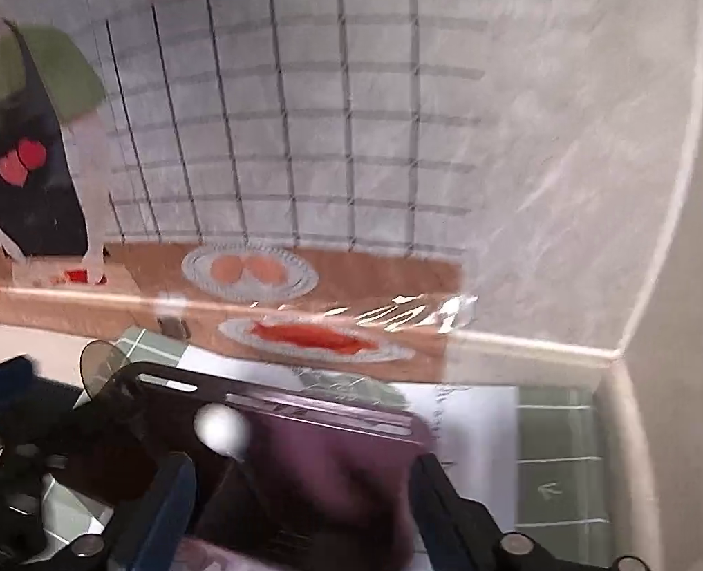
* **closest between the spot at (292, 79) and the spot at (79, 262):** the spot at (292, 79)
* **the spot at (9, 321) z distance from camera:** 43 centimeters
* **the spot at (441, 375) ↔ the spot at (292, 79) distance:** 25 centimeters
